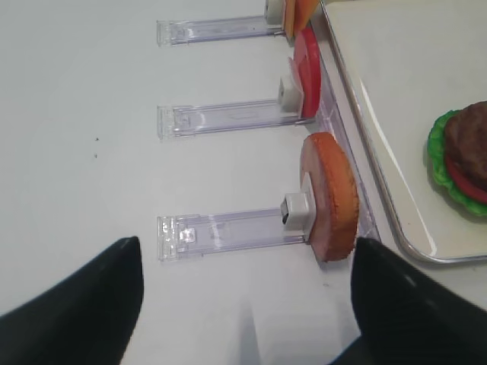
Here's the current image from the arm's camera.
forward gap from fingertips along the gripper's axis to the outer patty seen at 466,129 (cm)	20.4
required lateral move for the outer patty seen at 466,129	right
